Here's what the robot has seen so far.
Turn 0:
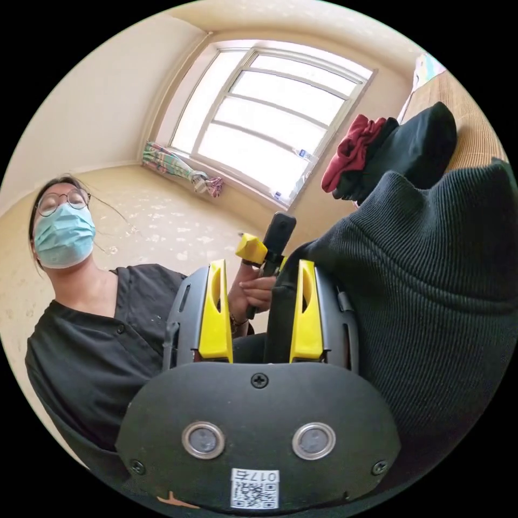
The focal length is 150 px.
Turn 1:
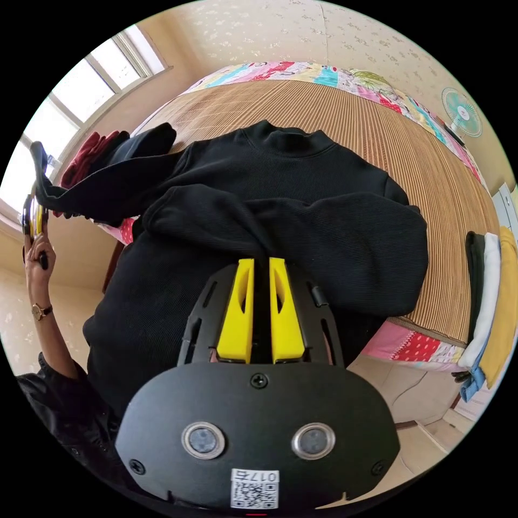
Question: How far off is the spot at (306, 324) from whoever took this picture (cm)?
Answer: 7

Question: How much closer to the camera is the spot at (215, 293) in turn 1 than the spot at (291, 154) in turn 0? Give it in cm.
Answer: 109

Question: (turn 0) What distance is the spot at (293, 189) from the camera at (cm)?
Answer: 129

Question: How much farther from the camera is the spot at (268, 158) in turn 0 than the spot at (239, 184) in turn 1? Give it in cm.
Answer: 105

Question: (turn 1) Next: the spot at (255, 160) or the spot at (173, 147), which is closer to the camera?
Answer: spot at (255, 160)

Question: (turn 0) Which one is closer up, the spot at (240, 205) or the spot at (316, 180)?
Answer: spot at (316, 180)

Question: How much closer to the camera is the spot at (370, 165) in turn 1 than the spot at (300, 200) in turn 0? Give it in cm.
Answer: 106

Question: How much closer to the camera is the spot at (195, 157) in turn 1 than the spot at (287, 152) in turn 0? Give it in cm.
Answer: 94

